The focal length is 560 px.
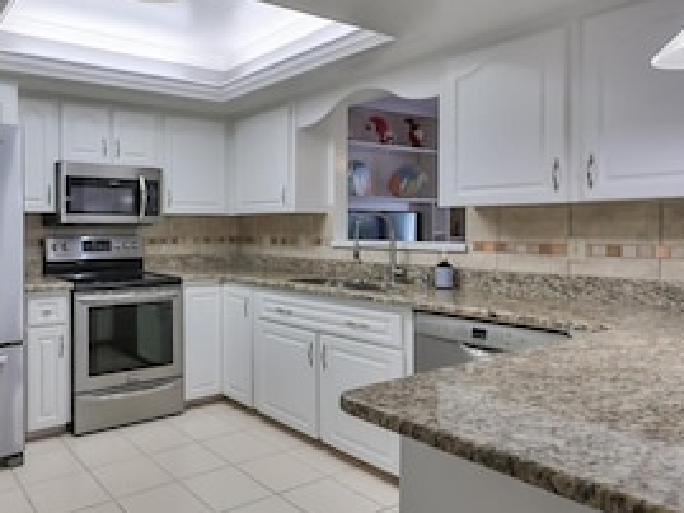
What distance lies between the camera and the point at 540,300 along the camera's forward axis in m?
2.89

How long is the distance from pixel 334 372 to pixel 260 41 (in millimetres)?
1886

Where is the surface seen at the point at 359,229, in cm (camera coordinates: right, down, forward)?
(4, -18, 380)

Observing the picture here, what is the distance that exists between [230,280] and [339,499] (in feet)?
4.97

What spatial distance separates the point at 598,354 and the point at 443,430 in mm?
795

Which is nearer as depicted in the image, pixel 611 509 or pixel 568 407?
pixel 611 509

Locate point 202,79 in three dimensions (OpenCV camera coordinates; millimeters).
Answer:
(-888, -1099, 3303)

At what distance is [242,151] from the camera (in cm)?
394

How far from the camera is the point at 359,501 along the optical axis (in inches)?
103

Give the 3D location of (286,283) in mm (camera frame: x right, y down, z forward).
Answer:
(-377, 147, 3302)

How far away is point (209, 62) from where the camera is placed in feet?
11.0

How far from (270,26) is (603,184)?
1740mm

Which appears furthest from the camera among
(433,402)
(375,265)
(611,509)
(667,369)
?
(375,265)

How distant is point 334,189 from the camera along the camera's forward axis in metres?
3.77

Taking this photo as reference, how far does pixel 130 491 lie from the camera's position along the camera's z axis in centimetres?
238

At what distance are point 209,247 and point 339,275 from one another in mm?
1115

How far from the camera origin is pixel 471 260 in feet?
10.5

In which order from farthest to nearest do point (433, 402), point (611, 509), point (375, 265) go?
point (375, 265) → point (433, 402) → point (611, 509)

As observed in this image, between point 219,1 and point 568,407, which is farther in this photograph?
point 219,1

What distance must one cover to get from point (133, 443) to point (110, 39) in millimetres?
2251

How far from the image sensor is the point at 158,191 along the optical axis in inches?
138

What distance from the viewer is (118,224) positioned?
3.51 meters

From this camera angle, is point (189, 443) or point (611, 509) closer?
point (611, 509)
